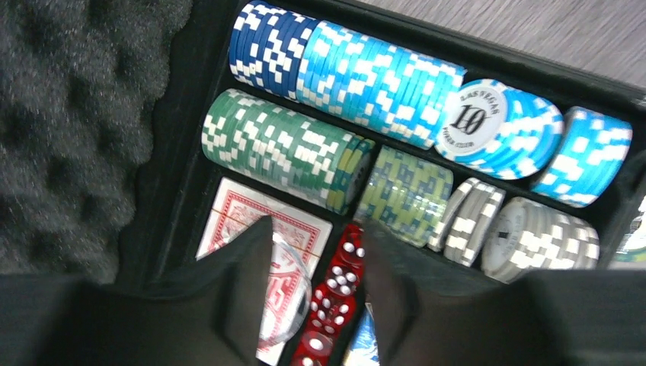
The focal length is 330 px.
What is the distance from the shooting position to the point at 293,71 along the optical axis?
0.147 m

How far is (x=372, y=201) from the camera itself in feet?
0.477

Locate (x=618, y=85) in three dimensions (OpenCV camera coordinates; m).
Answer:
(0.120, -0.040, 0.132)

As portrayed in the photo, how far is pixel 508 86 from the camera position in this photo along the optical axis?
148 mm

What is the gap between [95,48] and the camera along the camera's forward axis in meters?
0.131

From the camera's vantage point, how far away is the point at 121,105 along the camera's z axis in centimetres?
14.8

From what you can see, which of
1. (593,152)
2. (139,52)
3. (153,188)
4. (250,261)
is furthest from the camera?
(153,188)

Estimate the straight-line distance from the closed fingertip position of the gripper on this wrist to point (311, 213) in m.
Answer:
0.024

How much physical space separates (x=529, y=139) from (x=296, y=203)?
0.111m

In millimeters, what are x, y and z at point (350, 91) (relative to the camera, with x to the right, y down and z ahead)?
(12, -40, 143)

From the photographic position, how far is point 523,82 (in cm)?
14.5

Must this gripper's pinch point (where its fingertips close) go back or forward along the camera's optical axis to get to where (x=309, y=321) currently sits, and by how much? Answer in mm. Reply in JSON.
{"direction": "forward", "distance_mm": 28}

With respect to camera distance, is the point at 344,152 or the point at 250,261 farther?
the point at 344,152

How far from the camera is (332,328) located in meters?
0.175

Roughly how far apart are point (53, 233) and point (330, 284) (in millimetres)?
131

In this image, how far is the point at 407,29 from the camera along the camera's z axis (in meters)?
0.146

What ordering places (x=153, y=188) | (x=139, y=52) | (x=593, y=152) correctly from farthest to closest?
(x=153, y=188) → (x=139, y=52) → (x=593, y=152)

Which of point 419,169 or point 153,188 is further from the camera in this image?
point 153,188

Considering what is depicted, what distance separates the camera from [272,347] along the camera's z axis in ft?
0.597

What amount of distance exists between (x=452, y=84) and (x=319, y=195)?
0.074 m

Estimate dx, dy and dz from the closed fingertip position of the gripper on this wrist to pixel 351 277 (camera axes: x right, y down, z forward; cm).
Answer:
(1.8, 2.9, 1.9)

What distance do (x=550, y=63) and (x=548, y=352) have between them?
14.3 cm

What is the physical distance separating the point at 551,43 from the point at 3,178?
0.250m

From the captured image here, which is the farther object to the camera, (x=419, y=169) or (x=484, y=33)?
(x=484, y=33)

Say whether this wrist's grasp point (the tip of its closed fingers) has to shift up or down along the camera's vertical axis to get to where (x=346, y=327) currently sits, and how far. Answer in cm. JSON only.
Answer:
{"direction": "down", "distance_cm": 5.7}

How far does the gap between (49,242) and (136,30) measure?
102mm

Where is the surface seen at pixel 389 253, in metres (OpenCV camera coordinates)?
(0.020, 0.021, 0.098)
